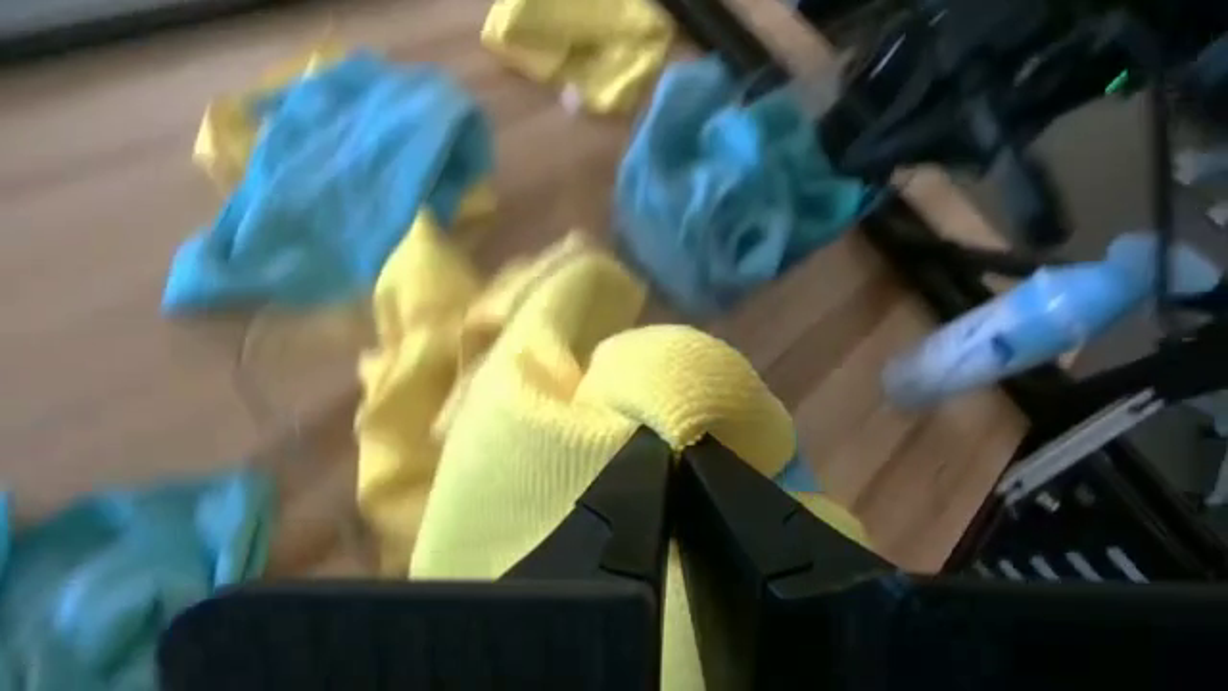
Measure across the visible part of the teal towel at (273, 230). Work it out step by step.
Real size ≈ 25.2 cm
Opposite edges: (177, 314), (449, 79)
Apparent size = sqrt((449 - 177)^2 + (314 - 79)^2) = 359 px
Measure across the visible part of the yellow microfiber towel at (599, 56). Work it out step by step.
Real size ≈ 16.3 cm
Opposite edges: (501, 56), (664, 56)
Apparent size = 664 - 501 = 163 px
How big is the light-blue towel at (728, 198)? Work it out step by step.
Real size ≈ 17.0 cm
Opposite edges: (653, 101), (784, 271)
Apparent size = sqrt((784 - 653)^2 + (271 - 101)^2) = 215 px
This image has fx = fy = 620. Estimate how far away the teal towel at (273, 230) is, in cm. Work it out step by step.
Distance = focal length * real size / apparent size = 620 * 25.2 / 359 = 43.5 cm
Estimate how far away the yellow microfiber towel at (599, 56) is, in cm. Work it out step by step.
Distance = focal length * real size / apparent size = 620 * 16.3 / 163 = 62.0 cm
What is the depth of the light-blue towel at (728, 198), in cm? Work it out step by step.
Distance = focal length * real size / apparent size = 620 * 17.0 / 215 = 49.0 cm
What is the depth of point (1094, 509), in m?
0.64
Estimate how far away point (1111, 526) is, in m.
0.64
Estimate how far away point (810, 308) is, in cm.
59.9
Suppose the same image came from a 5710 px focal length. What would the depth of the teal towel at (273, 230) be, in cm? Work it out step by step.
Distance = focal length * real size / apparent size = 5710 * 25.2 / 359 = 400.8 cm
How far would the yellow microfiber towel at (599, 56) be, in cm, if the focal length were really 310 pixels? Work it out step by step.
Distance = focal length * real size / apparent size = 310 * 16.3 / 163 = 31.0 cm
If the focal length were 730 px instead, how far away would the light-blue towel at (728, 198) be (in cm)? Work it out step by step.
Distance = focal length * real size / apparent size = 730 * 17.0 / 215 = 57.7 cm
